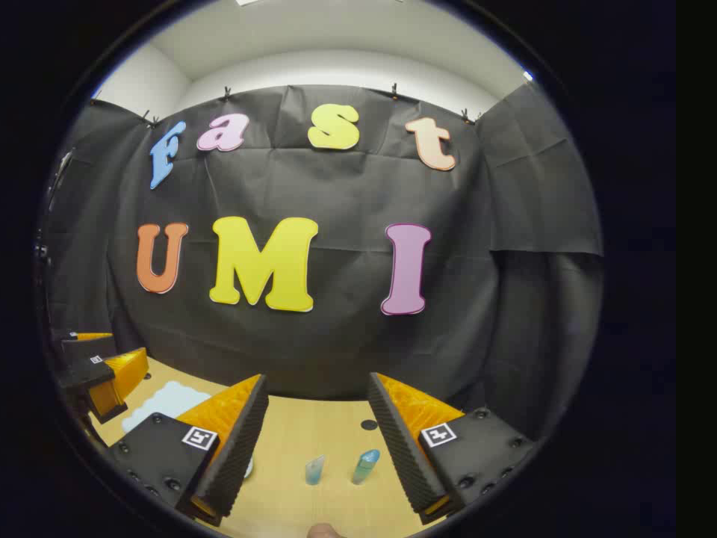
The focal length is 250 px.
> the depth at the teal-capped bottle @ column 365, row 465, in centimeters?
37.0 cm
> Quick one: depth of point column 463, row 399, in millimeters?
885 mm
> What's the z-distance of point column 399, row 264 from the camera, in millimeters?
812 mm
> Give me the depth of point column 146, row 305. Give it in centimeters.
76.0 cm
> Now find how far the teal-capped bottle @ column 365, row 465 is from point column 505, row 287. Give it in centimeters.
89.8 cm
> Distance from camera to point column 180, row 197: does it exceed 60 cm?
yep
